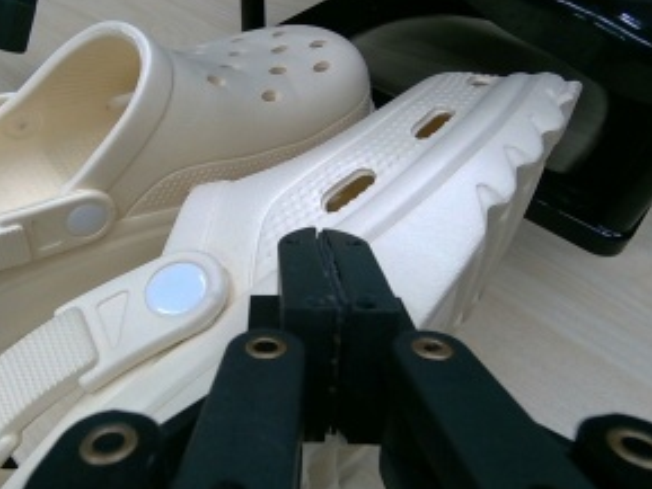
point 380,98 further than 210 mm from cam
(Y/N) Y
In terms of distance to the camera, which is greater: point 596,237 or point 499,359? Point 596,237
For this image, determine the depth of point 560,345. About 224 mm
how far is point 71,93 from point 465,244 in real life About 166 mm
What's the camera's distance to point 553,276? About 249 mm
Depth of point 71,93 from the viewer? About 192 mm
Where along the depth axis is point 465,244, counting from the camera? About 137 mm
